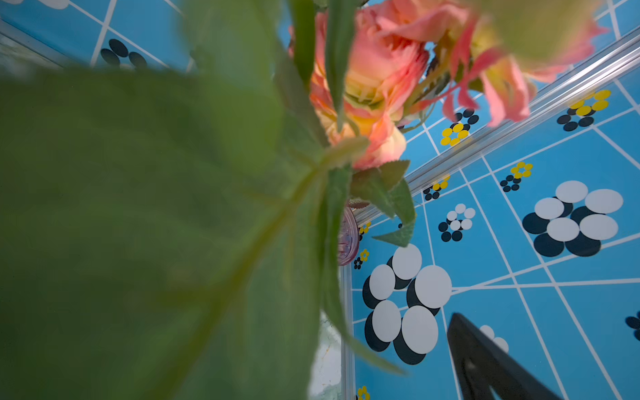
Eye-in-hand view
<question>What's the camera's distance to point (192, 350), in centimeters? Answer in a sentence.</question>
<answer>Looking through the camera, point (192, 350) is about 7.1 centimeters away.</answer>
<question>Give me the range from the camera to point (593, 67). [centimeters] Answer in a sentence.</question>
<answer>The depth of point (593, 67) is 34.5 centimeters.</answer>
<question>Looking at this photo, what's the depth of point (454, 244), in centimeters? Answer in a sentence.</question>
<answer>The camera is separated from point (454, 244) by 44.2 centimeters.</answer>
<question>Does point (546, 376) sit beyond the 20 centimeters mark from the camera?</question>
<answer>yes</answer>
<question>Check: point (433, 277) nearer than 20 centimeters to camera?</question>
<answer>no</answer>
